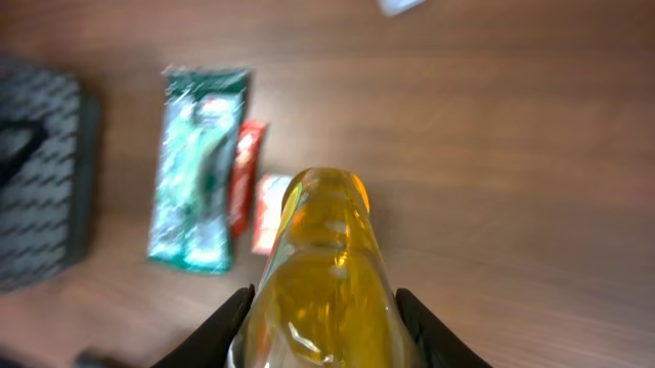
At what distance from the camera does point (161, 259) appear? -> 49.6 cm
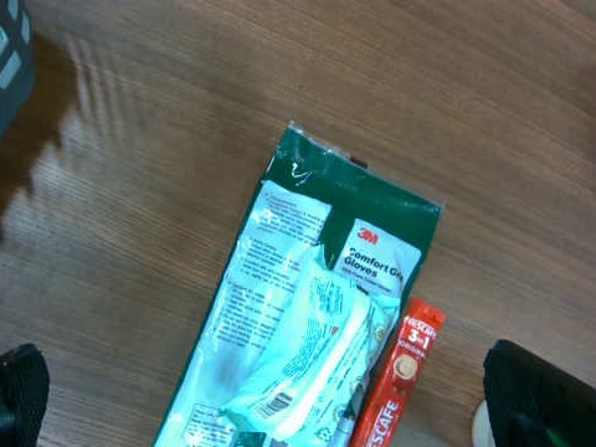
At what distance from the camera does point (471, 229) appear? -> 34.2 cm
